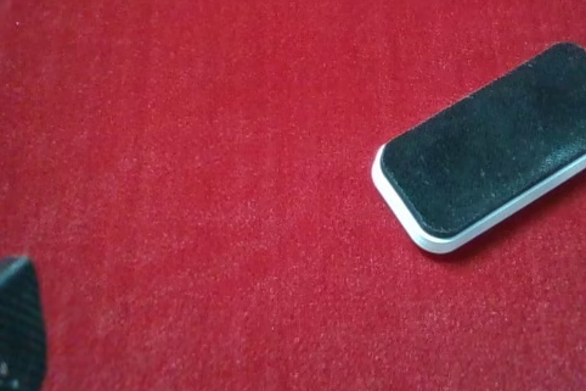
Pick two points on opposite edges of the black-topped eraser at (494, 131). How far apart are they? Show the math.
Real size ≈ 5.9 cm
Edges: (472, 94), (535, 198)
Size in the image = √((535 − 472)² + (198 − 94)²) = 122 px
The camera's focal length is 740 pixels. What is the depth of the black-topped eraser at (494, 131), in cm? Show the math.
Depth = focal length × real size ÷ size in the image = 740 × 5.9 ÷ 122 = 35.8 cm
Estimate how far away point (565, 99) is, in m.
0.365
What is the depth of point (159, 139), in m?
0.386
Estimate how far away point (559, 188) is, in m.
0.379
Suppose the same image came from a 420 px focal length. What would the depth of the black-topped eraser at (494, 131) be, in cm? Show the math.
Depth = focal length × real size ÷ size in the image = 420 × 5.9 ÷ 122 = 20.3 cm
